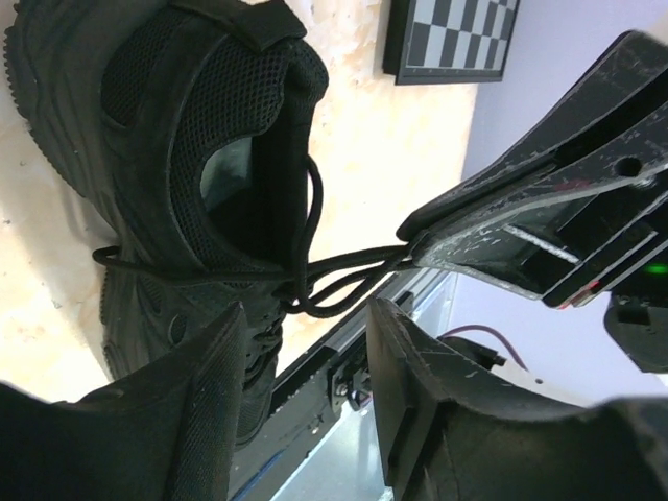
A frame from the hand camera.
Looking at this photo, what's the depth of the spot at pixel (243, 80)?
It's roughly 13.1 centimeters from the lens.
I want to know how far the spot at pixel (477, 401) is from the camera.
It's roughly 7.2 centimeters from the lens.
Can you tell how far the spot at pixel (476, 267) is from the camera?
Roughly 18.2 centimeters from the viewpoint.
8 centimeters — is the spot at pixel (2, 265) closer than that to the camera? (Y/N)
N
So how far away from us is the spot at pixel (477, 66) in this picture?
Looks like 54.0 centimeters.
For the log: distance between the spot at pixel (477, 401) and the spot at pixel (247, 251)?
The distance is about 14.1 centimeters.
